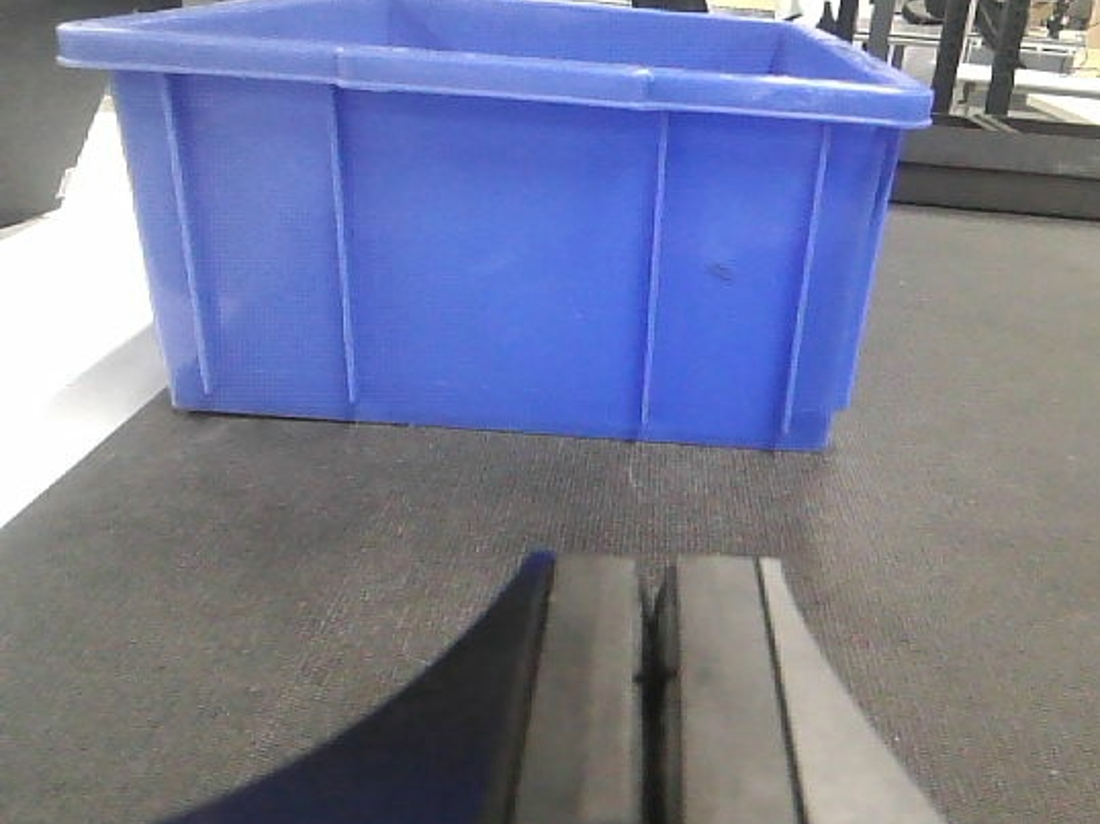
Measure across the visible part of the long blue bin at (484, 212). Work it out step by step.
Physical size ≈ 32.0 cm
Endpoints: (135, 189), (878, 238)
Apparent size = sqrt((878 - 135)^2 + (238 - 189)^2) = 745 px
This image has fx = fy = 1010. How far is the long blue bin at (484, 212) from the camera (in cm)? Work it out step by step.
Distance = focal length * physical size / apparent size = 1010 * 32.0 / 745 = 43.4 cm
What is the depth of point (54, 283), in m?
0.681
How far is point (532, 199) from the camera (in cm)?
43.2
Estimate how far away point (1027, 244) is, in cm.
92.1
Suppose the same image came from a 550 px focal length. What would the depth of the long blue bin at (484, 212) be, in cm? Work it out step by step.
Distance = focal length * physical size / apparent size = 550 * 32.0 / 745 = 23.6 cm
